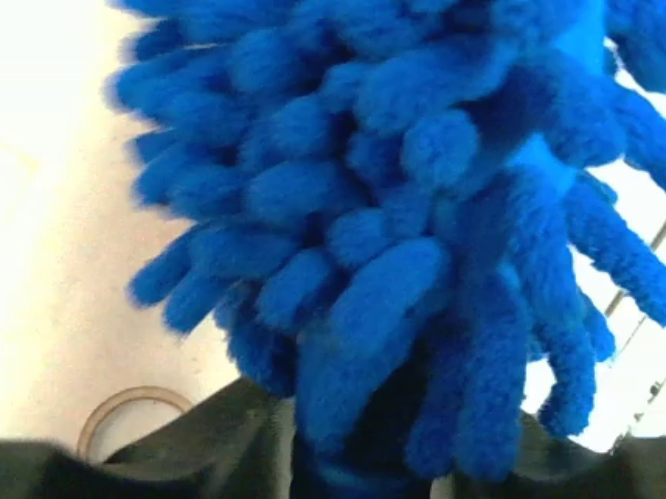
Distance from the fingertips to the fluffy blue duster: 0.086 m.
